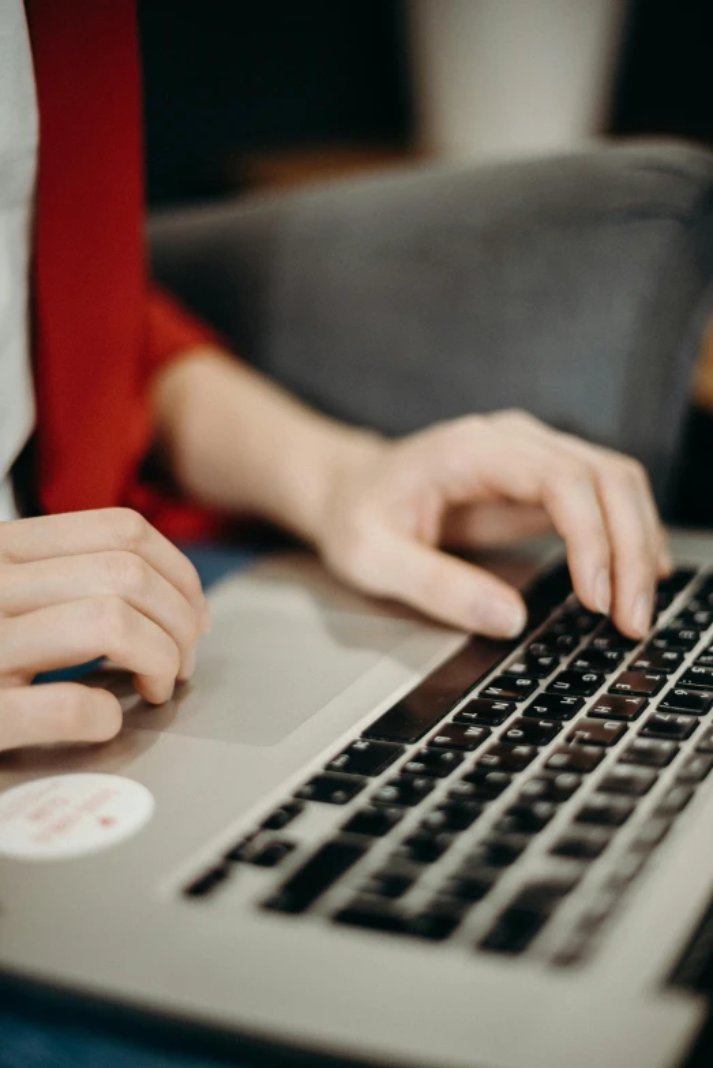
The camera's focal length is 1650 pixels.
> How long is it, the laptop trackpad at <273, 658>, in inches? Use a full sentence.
In the real world, the longest dimension of the laptop trackpad at <273, 658> is about 4.1 in.
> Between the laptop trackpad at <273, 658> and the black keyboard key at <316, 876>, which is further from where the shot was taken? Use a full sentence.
Of the two, the black keyboard key at <316, 876> and the laptop trackpad at <273, 658>, the farther is the laptop trackpad.
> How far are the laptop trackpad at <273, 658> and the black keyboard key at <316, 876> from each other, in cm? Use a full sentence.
The actual distance between the laptop trackpad at <273, 658> and the black keyboard key at <316, 876> is close to 16.2 cm.
